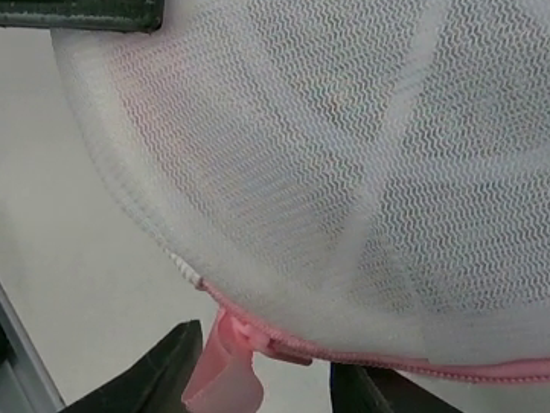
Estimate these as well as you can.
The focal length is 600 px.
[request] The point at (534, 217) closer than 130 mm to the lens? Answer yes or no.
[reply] yes
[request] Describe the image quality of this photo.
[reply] The photo is somewhat soft and low in resolution, though the larger shapes are easy to make out.
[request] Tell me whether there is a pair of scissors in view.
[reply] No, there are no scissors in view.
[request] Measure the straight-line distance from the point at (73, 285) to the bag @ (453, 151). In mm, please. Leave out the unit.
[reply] 286
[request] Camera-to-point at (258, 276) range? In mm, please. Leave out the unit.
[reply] 109
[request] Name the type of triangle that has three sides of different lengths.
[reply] A triangle with three sides of different lengths is called a scalene triangle.
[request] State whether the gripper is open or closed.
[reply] It looks open.
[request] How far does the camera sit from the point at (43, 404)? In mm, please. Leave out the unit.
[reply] 327
